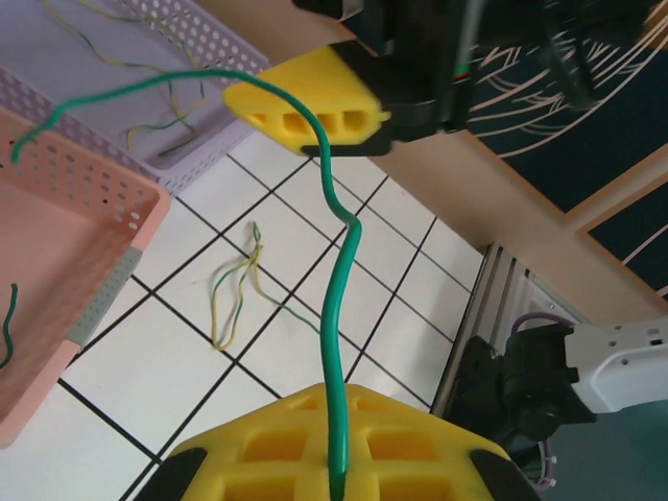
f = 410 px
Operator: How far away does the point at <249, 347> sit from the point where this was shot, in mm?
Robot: 396mm.
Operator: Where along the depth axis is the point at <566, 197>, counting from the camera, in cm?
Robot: 60.5cm.
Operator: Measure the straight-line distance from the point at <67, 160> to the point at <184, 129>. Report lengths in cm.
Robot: 18.2cm.
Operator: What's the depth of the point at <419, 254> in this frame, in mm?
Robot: 585mm.
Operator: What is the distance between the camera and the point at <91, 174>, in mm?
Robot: 343mm.
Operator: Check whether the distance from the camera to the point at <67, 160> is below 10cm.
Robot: Nope.
